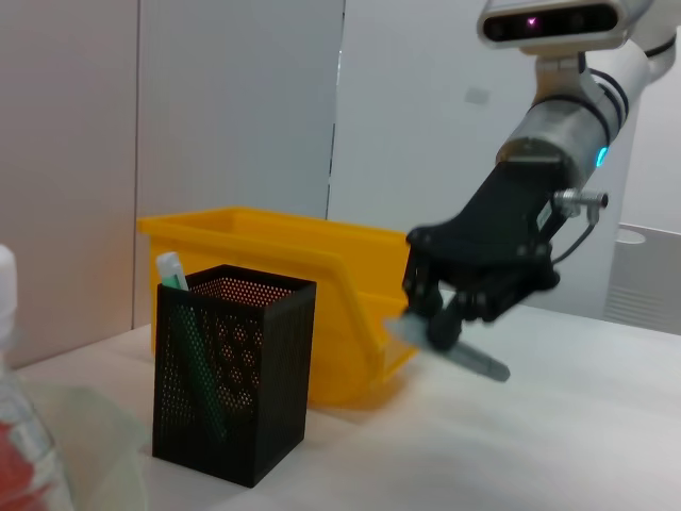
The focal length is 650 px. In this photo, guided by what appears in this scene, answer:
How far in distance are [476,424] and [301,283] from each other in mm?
181

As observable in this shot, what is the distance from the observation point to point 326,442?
44.0 centimetres

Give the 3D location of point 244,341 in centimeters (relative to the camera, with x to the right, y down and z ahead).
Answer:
(-5.0, 4.7, 36.4)

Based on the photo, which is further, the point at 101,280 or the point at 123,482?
the point at 101,280

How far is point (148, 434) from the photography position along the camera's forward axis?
16.94 inches

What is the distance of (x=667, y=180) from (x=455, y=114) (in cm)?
183.2

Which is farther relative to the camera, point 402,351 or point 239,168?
point 239,168

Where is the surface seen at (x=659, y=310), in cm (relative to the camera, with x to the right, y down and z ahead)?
(83.1, 13.3, 167.2)

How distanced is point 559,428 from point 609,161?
471 mm

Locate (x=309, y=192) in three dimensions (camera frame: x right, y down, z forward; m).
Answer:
(-0.035, -0.094, 0.916)

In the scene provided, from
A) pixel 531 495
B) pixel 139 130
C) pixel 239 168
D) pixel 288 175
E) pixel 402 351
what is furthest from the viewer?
pixel 288 175

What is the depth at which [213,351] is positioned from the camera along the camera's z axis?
1.224ft

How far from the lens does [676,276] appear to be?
1.624 meters

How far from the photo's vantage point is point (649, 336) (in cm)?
74.9

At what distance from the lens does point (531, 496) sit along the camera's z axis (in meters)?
0.399

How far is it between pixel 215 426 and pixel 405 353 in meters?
0.195

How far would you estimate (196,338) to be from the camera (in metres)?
0.375

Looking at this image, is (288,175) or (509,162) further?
(288,175)

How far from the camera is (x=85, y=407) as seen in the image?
1.103 ft

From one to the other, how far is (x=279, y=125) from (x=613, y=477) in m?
0.553

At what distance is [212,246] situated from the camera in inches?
19.76

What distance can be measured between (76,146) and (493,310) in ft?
1.188

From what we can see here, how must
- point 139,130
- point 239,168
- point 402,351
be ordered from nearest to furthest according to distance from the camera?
point 402,351 → point 139,130 → point 239,168
